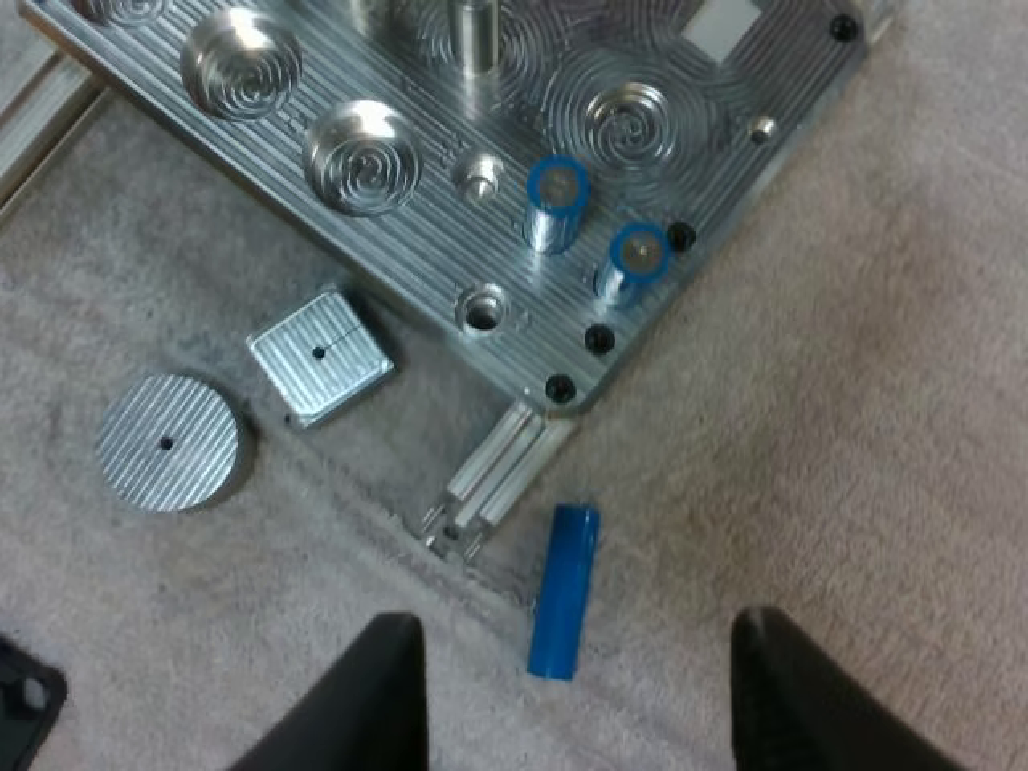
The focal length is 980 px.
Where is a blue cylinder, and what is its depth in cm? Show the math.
Pixel: (575, 522)
Edges: (549, 679), (578, 506)
Apparent span = √((578 − 549)² + (679 − 506)²) = 175 px
Actual span ≈ 6.4 cm
Distance from the camera = focal length × actual span ÷ apparent span = 980 × 6.4 ÷ 175 = 35.8 cm
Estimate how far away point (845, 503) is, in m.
0.389
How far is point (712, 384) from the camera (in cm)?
39.1
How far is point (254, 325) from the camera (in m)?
0.385
